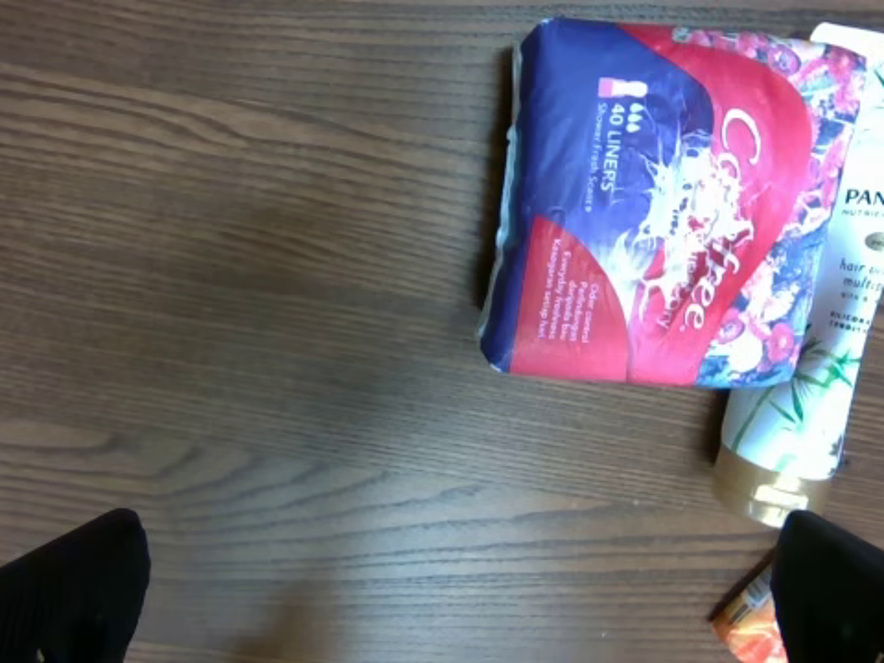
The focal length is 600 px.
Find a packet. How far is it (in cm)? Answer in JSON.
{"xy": [682, 129], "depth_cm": 20.8}
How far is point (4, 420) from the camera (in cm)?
28.8
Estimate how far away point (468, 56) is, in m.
0.254
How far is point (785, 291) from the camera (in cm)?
22.4
